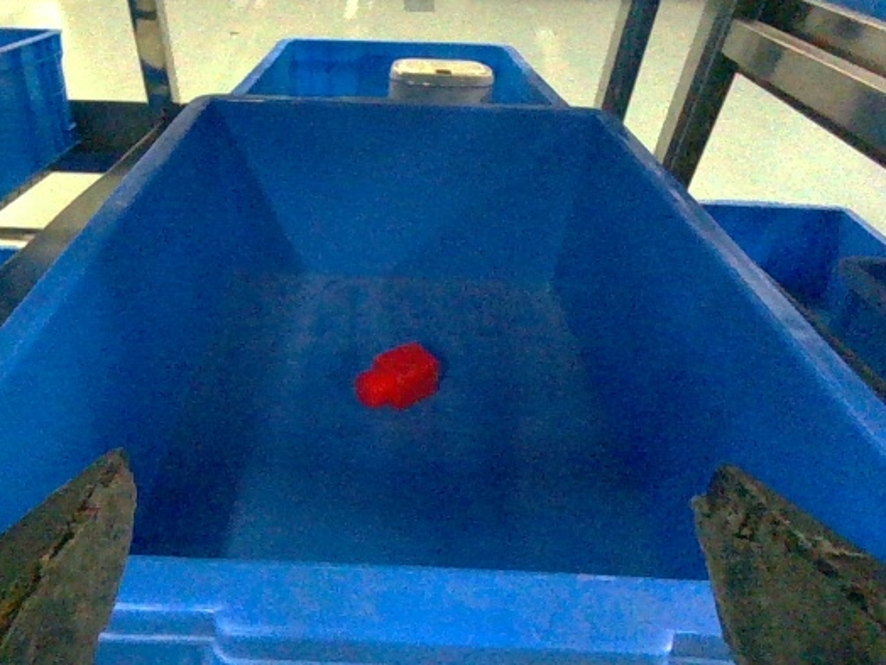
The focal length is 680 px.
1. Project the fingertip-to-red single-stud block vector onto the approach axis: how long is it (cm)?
33.1cm
